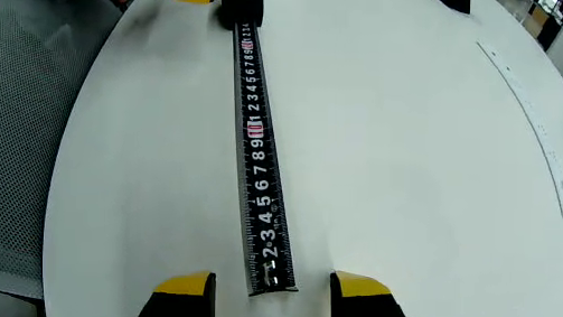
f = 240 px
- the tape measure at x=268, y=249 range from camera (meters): 0.125
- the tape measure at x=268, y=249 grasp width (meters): 0.024
